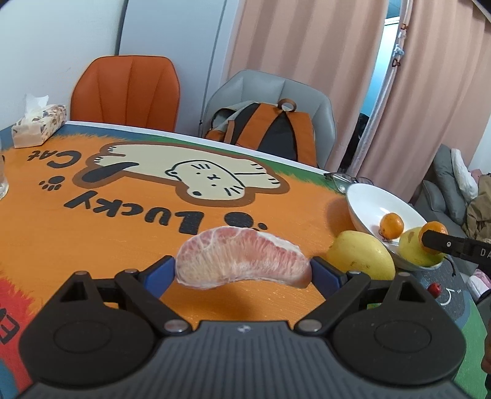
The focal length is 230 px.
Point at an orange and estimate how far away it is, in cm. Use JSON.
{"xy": [391, 229], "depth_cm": 29.2}
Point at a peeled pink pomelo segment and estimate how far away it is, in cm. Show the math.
Pixel: (217, 257)
Edges: (242, 228), (243, 280)
Apparent size = √((243 - 242)² + (280 - 228)²) = 52 px
Physical size ≈ 3.3 cm
Distance from the camera = focal length · physical size / apparent size = 230 · 3.3 / 52 = 14.6 cm
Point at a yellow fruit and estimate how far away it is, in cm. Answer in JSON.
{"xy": [358, 251], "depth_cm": 20.3}
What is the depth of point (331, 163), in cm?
158.0
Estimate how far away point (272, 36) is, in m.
1.125
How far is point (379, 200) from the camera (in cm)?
37.4
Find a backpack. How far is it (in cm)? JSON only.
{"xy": [260, 126], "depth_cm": 68.6}
